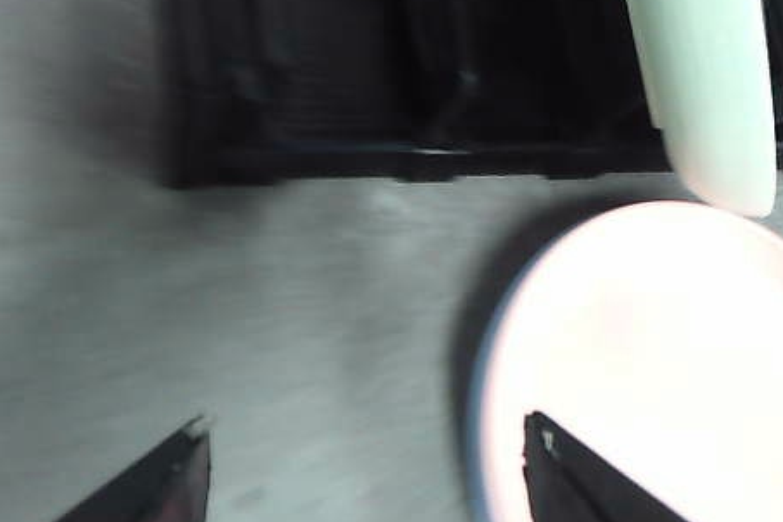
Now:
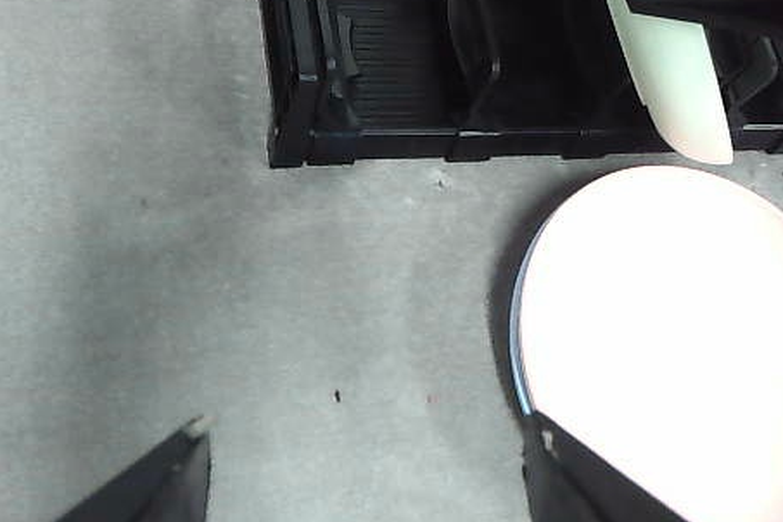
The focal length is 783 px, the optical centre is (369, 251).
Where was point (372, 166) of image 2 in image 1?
[300, 188]
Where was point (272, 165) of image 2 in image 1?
[168, 185]
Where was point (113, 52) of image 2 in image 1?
out of view
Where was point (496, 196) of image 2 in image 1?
[461, 227]
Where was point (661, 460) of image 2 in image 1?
out of view
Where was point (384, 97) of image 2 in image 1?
[323, 95]
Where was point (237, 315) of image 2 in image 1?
[112, 394]
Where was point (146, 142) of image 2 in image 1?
out of view
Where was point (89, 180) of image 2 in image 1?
out of view
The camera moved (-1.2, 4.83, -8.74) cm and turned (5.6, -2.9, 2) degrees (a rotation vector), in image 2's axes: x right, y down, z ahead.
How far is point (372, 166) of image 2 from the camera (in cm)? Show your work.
In image 1: (300, 188)
Lens distortion: small
Corrected for the turn = (300, 188) rotated by (-5.6, 2.9, -2) degrees = (339, 266)
Disparity in y = 266 − 166 = 100 px
Pixels from centre = 266 − 251 = 15 px
Depth = (focal length × move down − pixels from centre × move ahead) ÷ disparity = (783 × 4.83 − 15 × (-8.74)) ÷ 100 = (3781.89 − (-131.1)) ÷ 100 = 3912.99 ÷ 100 = 39.1 cm
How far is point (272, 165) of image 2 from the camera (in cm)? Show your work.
In image 1: (168, 185)
Lens distortion: small
Corrected for the turn = (168, 185) rotated by (-5.6, 2.9, -2) degrees = (209, 268)
Disparity in y = 268 − 165 = 103 px
Pixels from centre = 268 − 251 = 17 px
Depth = (focal length × move down − pixels from centre × move ahead) ÷ disparity = (783 × 4.83 − 17 × (-8.74)) ÷ 103 = (3781.89 − (-148.58)) ÷ 103 = 3930.47 ÷ 103 = 38.2 cm
